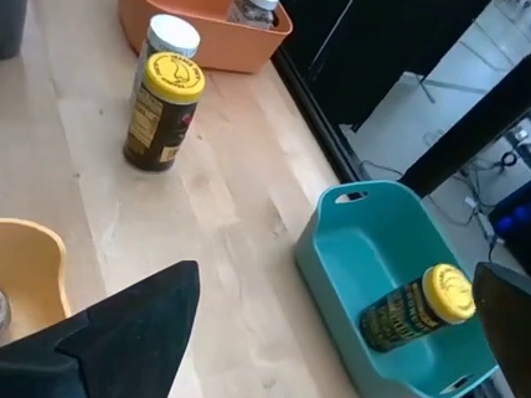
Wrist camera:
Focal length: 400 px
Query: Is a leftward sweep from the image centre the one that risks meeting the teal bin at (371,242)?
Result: no
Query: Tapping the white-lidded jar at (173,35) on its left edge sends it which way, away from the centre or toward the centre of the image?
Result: toward the centre
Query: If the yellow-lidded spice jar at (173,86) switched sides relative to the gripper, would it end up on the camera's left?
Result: no
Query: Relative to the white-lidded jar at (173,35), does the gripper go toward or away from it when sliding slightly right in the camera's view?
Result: away from
